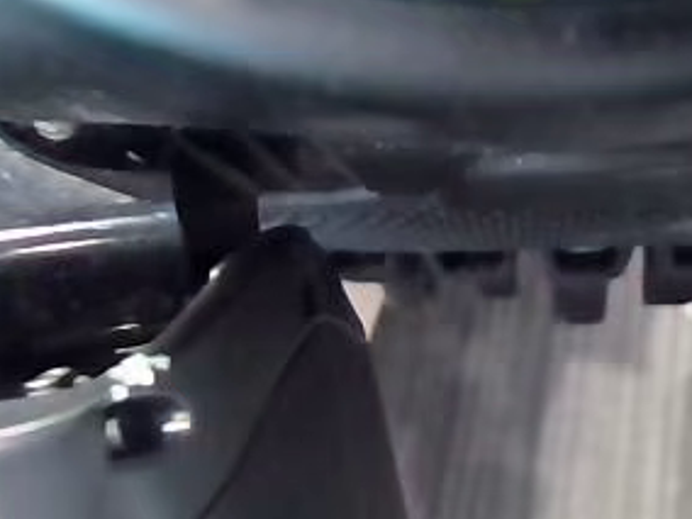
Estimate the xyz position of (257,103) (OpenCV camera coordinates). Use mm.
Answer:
(-6, -11, 57)

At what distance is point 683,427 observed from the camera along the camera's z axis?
0.584 metres

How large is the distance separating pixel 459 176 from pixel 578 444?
612 millimetres

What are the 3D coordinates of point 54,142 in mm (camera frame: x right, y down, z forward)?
(-23, -9, 66)

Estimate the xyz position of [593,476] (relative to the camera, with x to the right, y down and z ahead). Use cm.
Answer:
(21.5, 19.0, 60.7)

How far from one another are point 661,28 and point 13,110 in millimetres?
50

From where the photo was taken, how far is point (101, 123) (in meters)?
0.064

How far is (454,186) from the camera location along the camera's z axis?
0.070 m

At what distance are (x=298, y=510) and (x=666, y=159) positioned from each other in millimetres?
43

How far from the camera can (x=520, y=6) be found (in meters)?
0.052

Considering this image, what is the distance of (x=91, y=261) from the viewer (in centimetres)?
6.5

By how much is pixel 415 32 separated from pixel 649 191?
2.9cm

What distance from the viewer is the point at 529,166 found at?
0.215 ft

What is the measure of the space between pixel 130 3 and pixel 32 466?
0.101ft

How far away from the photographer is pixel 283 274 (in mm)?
66

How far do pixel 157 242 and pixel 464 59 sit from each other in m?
0.029

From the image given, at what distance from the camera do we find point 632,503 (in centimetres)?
58.5

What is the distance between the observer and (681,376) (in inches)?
23.53
